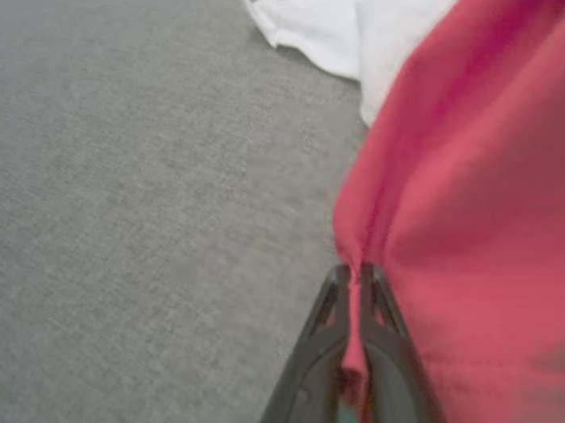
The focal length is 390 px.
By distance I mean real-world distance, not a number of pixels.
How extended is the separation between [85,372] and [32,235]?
5.9 cm

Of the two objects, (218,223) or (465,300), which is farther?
(218,223)

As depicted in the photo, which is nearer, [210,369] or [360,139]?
[210,369]

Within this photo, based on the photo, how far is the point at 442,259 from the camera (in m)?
0.09

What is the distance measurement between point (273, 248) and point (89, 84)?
0.13 m

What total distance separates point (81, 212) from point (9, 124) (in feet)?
0.26

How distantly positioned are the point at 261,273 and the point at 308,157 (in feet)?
0.14

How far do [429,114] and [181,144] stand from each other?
8.7 centimetres

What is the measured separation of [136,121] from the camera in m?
0.17

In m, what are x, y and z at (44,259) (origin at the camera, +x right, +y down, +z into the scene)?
(-0.075, 0.016, 0.138)

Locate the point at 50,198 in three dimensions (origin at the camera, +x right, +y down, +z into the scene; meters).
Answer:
(-0.081, -0.004, 0.154)

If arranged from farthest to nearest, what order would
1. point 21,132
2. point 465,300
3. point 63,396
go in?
1. point 21,132
2. point 63,396
3. point 465,300

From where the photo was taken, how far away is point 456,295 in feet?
0.29

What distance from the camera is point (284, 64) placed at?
0.533ft

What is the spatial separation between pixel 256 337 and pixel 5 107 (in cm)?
17.7

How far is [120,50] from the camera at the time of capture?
206 millimetres

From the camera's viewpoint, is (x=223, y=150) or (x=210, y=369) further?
(x=223, y=150)

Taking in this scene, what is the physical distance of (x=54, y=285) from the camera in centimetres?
13.0

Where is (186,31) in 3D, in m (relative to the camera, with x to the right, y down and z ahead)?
(-0.044, -0.084, 0.200)

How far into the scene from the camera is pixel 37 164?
169 millimetres

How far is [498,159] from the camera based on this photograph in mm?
89

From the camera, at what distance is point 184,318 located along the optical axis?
10.9 cm

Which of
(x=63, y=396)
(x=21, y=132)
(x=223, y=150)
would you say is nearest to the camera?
(x=63, y=396)
